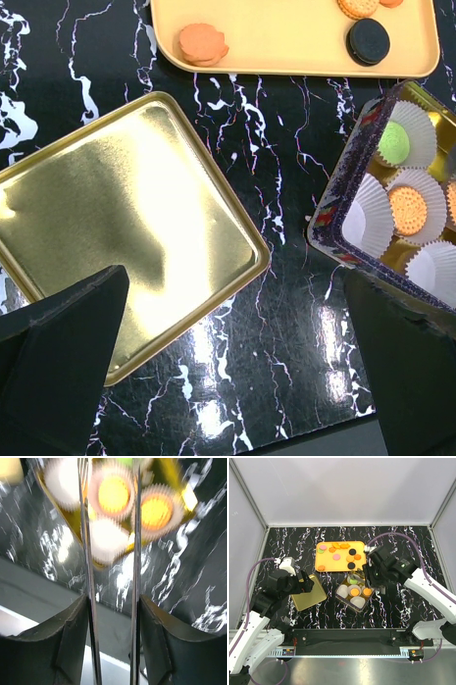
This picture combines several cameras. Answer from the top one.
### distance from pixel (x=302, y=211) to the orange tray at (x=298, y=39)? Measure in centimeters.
16.7cm.

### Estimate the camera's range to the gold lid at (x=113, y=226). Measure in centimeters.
30.6cm.

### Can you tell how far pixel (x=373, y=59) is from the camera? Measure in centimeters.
37.7cm.

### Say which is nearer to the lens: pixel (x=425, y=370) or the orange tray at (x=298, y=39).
Pixel (x=425, y=370).

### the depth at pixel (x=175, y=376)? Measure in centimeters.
31.5cm.

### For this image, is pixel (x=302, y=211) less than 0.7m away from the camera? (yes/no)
Yes.

